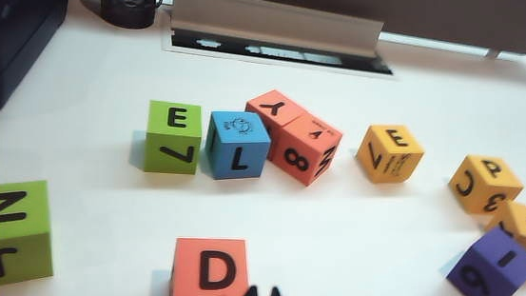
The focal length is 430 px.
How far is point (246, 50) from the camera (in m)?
0.68
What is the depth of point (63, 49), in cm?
54.2
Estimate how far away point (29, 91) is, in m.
0.46
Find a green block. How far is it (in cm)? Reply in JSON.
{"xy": [18, 229], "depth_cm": 28.3}
